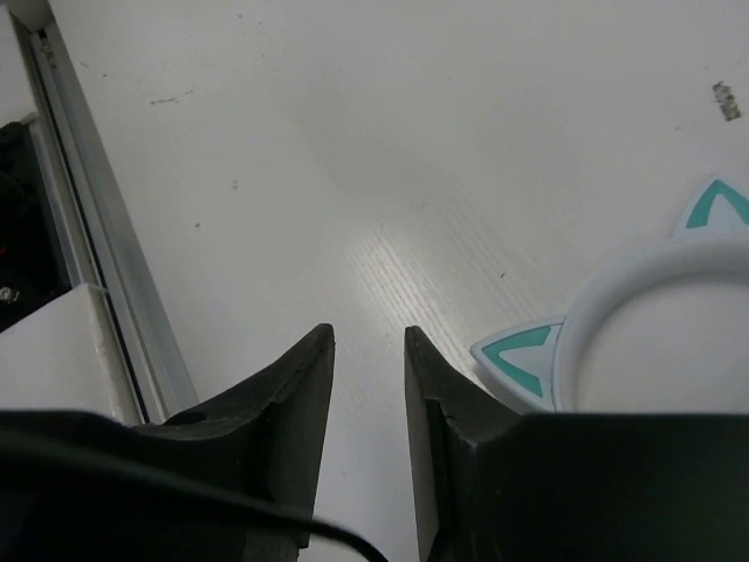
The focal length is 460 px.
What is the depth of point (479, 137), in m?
0.315
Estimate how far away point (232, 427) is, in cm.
6.8
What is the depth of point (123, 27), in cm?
44.8
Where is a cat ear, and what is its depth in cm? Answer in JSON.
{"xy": [516, 356], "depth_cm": 22.8}
